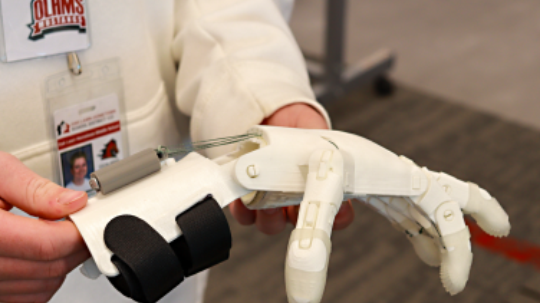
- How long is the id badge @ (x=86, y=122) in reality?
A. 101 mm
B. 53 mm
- A.
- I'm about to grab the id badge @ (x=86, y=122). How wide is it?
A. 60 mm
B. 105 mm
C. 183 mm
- A.
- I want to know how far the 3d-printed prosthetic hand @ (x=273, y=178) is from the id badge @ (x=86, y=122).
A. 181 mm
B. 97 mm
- A.
